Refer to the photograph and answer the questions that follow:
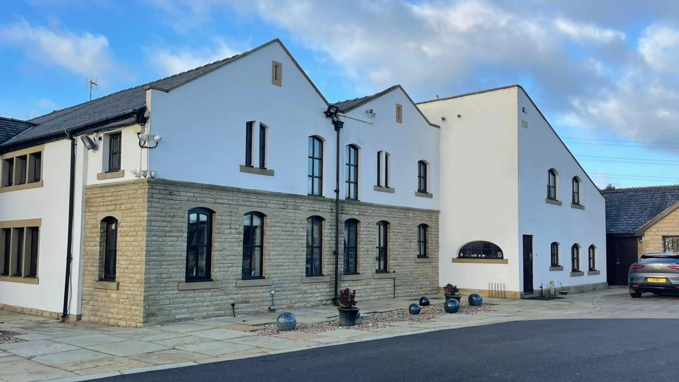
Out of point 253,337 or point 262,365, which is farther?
point 253,337

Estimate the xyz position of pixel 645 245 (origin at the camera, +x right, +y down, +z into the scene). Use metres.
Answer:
(14.33, 2.56, 27.59)

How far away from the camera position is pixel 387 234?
21.2m

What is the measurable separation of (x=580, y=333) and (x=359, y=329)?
478 cm

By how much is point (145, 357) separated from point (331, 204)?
9.48m

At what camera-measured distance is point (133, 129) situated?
47.0 feet

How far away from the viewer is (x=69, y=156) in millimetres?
16125

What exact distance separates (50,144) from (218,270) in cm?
648

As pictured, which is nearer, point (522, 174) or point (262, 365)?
point (262, 365)

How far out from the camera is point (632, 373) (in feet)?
27.3

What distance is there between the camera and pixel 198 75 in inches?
592

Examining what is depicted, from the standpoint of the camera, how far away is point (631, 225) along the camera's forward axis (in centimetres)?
2866

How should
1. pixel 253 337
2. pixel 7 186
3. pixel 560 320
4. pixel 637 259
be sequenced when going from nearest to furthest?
pixel 253 337 → pixel 560 320 → pixel 7 186 → pixel 637 259

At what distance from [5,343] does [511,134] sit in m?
17.2

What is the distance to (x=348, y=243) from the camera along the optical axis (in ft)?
64.8

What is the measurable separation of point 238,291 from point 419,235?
919cm

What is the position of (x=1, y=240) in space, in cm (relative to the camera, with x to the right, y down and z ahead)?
(-1066, 157, 1858)

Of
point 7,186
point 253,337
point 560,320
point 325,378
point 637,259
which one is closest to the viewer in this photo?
point 325,378

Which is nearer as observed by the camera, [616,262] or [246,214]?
[246,214]

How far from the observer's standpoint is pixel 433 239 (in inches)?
913

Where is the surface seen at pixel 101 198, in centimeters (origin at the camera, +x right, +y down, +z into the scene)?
(-610, 19, 1508)

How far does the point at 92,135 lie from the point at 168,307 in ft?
16.5

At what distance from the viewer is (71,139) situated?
15.9 m
